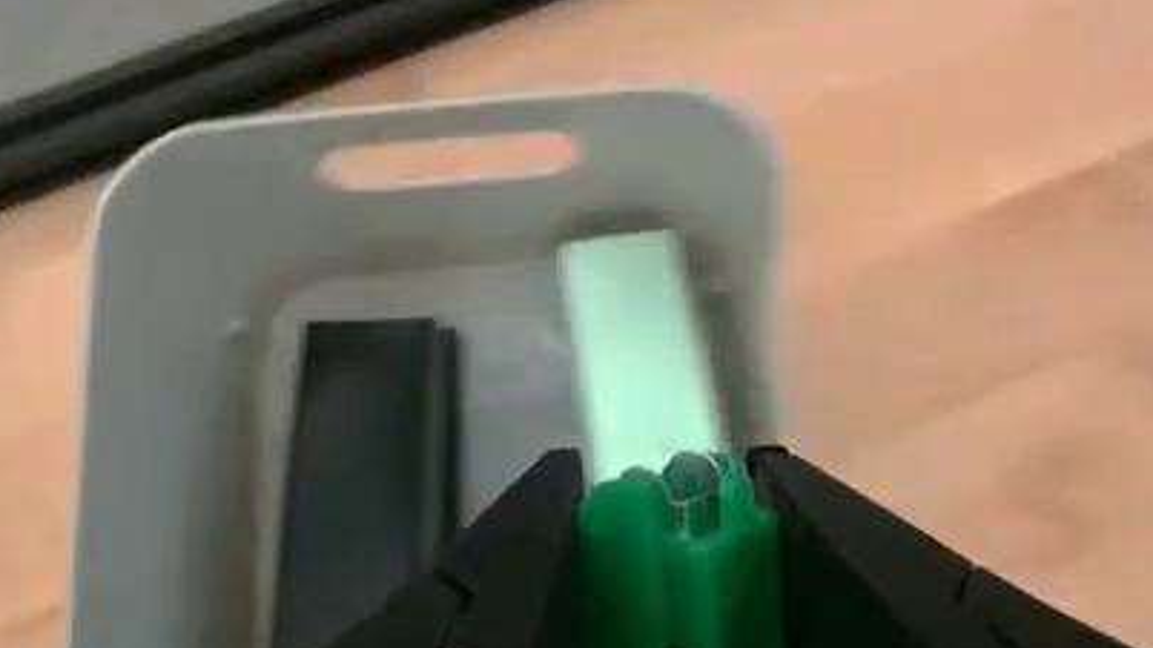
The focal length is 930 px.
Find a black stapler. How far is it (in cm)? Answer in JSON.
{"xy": [365, 468], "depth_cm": 19.3}
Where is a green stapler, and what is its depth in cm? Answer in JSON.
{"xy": [663, 629], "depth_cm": 8.2}
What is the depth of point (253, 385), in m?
0.210
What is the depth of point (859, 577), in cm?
7.3
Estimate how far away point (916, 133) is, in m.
0.267
